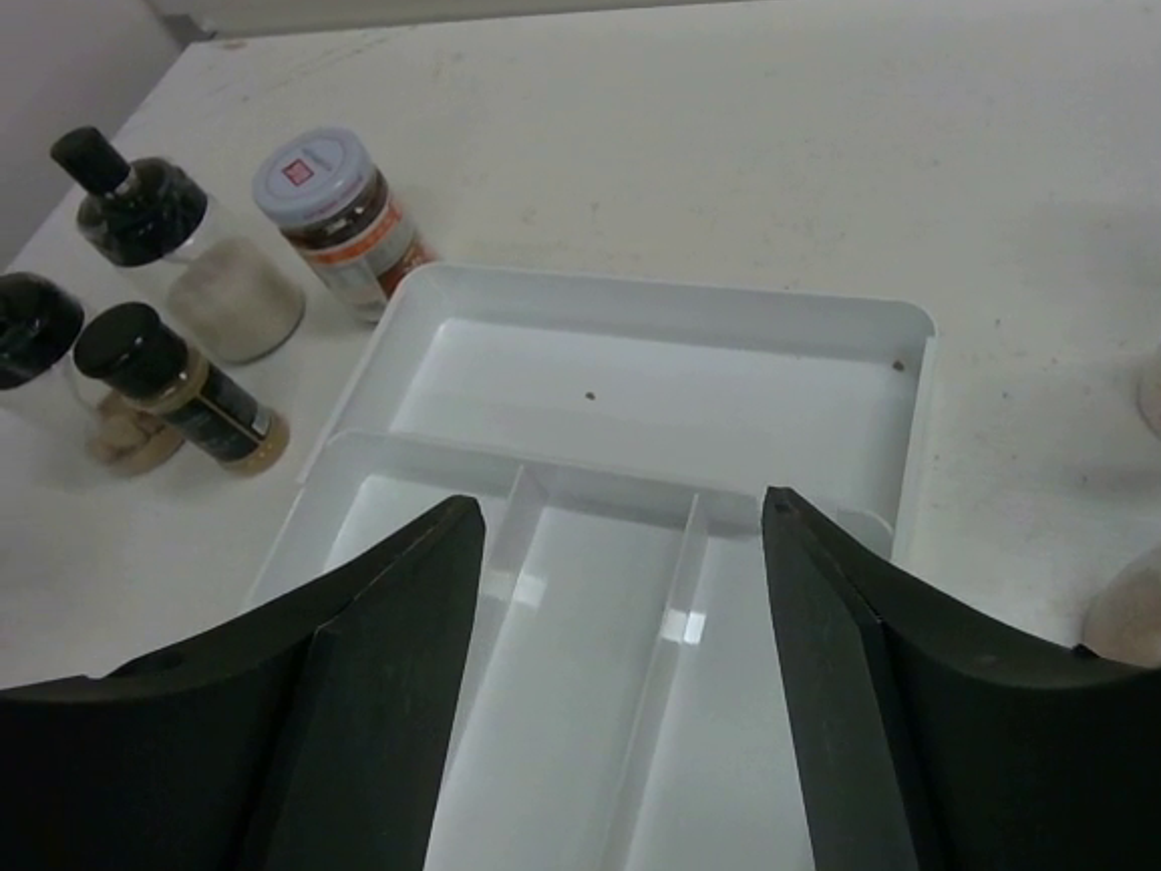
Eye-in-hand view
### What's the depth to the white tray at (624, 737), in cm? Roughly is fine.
Its depth is about 31 cm.

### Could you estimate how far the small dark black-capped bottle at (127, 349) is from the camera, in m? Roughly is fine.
Maybe 0.34 m.

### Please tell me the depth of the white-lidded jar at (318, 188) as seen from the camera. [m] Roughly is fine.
Depth: 0.39 m.

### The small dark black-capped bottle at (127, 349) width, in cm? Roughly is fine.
Close to 3 cm.

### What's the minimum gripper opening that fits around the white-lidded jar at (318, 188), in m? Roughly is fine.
Just about 0.06 m.

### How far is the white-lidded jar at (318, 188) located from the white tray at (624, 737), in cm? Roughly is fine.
They're about 29 cm apart.

